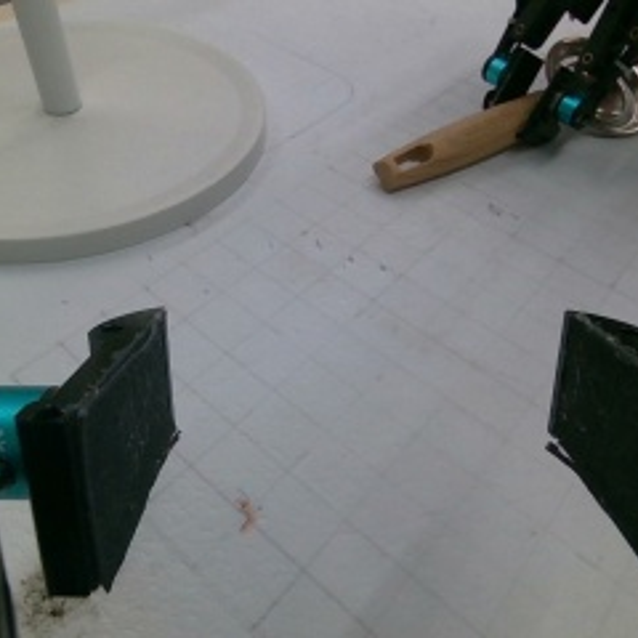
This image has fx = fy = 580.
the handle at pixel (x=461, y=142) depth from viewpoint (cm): 28.9
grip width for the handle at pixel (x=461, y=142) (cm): 2.1
